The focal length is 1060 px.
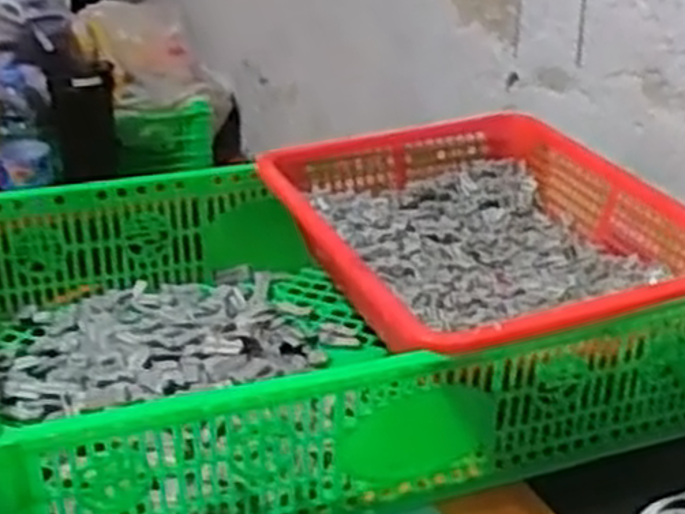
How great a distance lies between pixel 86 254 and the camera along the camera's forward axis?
735mm

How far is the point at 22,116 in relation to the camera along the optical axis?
1.394m

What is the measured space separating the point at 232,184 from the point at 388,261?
122 millimetres

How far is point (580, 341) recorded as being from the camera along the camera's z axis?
1.892 ft

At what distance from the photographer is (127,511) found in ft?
1.717

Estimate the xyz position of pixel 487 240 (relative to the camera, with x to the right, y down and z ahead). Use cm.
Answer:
(10.5, -1.2, 76.1)

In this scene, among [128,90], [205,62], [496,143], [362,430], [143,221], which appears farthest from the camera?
[205,62]

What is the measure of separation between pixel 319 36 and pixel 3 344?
77.1cm

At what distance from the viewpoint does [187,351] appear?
2.068ft

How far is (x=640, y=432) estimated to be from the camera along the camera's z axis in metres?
0.632

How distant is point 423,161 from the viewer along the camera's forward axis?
81.1 cm

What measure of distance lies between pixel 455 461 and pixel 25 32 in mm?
1015

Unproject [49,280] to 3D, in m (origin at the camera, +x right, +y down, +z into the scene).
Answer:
(-0.198, 0.016, 0.735)

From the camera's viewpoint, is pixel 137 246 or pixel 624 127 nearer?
pixel 137 246

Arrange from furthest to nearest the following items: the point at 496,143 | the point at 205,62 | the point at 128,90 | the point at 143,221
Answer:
the point at 205,62, the point at 128,90, the point at 496,143, the point at 143,221

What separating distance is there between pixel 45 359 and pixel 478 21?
0.549 meters

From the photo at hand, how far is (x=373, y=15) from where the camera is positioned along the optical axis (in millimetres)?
1220

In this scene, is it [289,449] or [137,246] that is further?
[137,246]

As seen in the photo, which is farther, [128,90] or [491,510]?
[128,90]

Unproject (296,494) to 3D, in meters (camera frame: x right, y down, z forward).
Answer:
(-0.024, 0.124, 0.553)

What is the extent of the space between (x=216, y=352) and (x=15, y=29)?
0.901m

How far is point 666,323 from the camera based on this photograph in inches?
23.60

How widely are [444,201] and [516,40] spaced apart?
0.249 m
